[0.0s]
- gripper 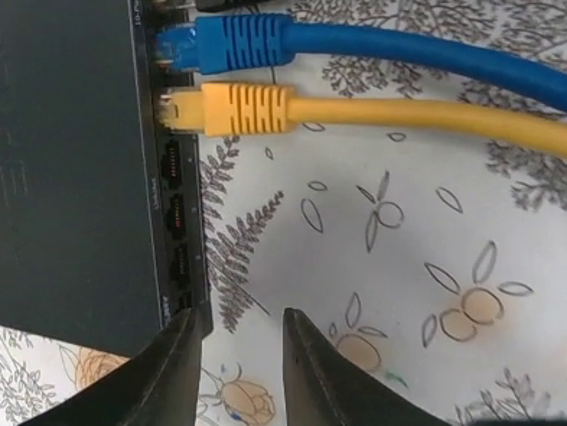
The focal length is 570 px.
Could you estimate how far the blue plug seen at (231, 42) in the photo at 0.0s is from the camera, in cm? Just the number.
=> 13.2
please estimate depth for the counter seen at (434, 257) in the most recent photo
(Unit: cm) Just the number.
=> 14.3
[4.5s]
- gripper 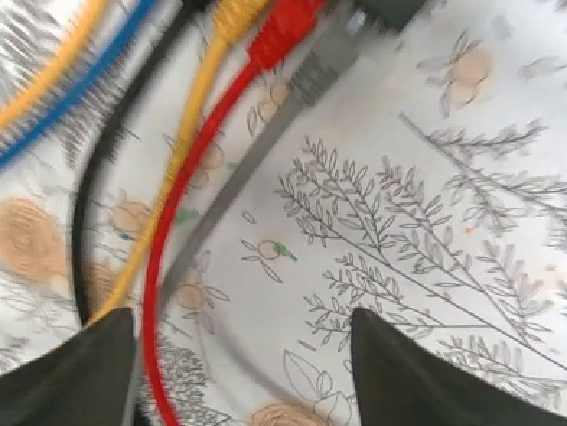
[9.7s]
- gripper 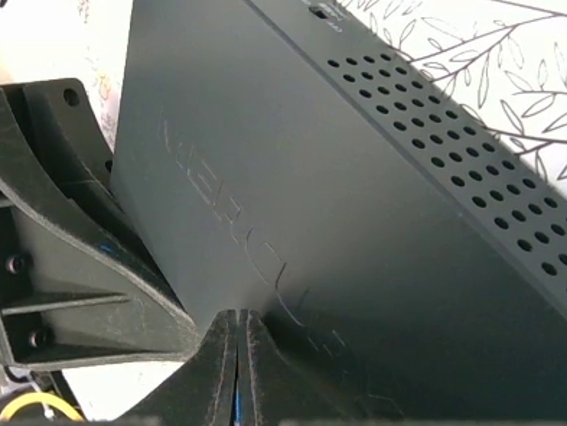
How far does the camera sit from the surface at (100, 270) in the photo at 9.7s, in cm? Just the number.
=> 18.8
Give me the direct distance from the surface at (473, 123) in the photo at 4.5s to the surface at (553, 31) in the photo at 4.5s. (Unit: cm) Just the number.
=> 3.4
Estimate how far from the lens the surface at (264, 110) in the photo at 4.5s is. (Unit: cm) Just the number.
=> 20.3
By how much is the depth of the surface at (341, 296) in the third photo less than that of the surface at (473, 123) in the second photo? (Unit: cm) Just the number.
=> 6.7
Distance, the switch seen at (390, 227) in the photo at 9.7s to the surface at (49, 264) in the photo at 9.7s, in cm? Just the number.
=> 13.6
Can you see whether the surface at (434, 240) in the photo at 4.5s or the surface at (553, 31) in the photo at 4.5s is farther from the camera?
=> surface at (434, 240) in the photo at 4.5s
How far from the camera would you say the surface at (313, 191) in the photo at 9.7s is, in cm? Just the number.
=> 12.2
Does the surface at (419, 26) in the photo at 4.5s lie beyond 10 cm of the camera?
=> Yes
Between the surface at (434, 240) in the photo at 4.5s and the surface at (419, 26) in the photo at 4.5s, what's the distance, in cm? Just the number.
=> 7.1
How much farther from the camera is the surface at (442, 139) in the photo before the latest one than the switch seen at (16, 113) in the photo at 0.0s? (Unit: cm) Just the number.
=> 3.7
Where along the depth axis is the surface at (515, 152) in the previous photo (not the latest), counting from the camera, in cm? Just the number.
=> 18.8
